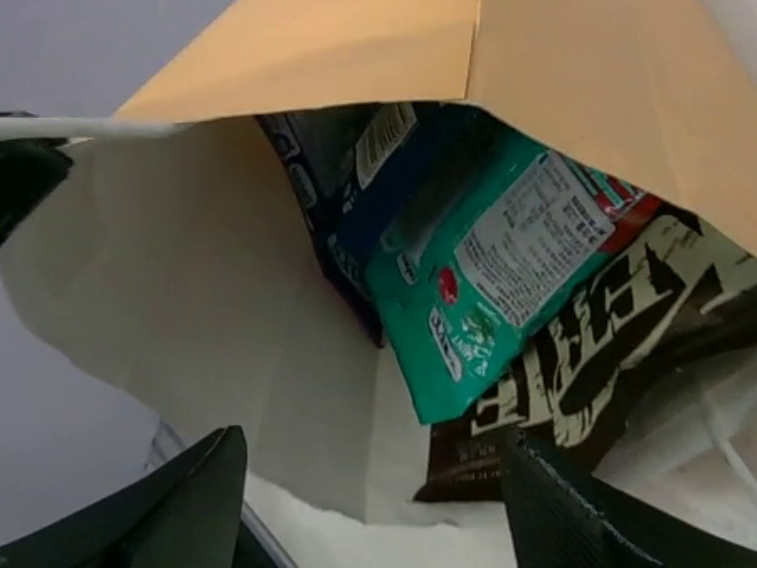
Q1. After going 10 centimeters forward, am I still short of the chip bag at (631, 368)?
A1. No

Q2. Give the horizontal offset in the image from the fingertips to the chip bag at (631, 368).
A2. 8.7 centimeters to the right

